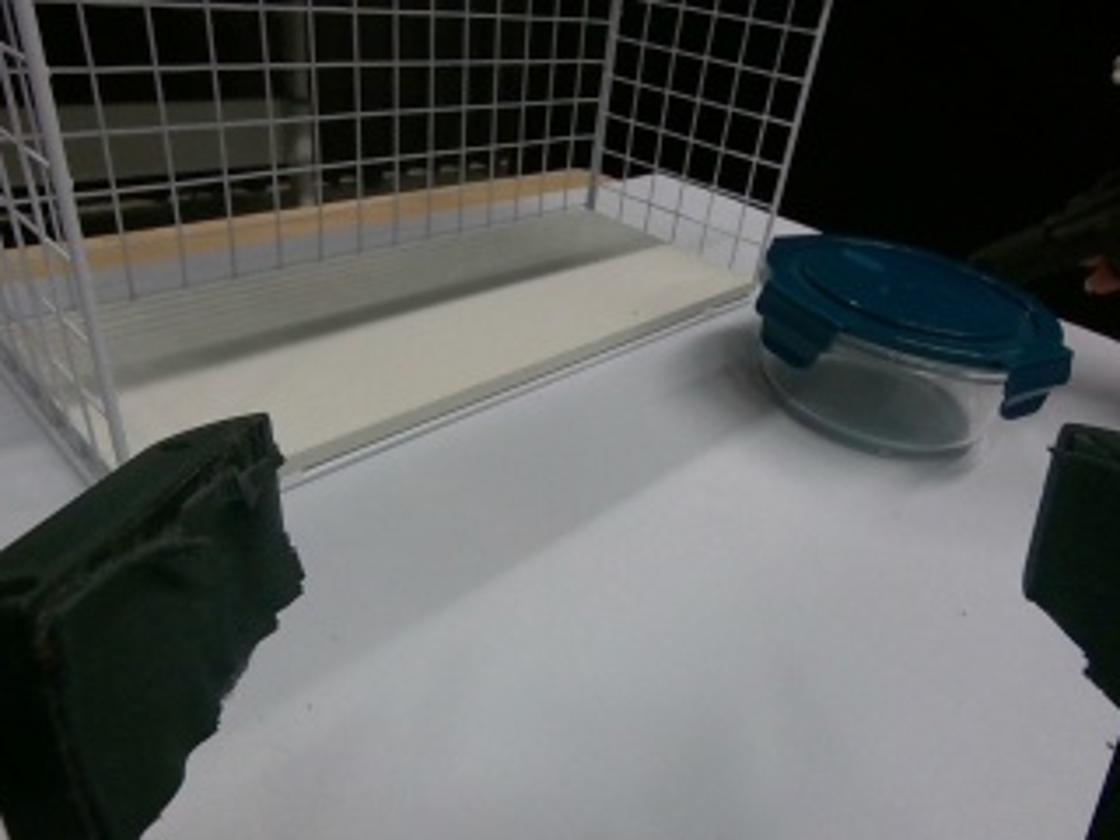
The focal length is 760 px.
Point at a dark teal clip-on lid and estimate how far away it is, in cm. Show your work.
Location: (887, 292)
Edge pixels: (764, 285), (1069, 360)
Apparent size = sqrt((1069 - 764)^2 + (360 - 285)^2) = 314 px
Physical size ≈ 15.4 cm
Distance from the camera = focal length * physical size / apparent size = 760 * 15.4 / 314 = 37.3 cm
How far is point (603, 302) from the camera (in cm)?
45.1
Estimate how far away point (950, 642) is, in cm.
27.4
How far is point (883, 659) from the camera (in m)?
0.262
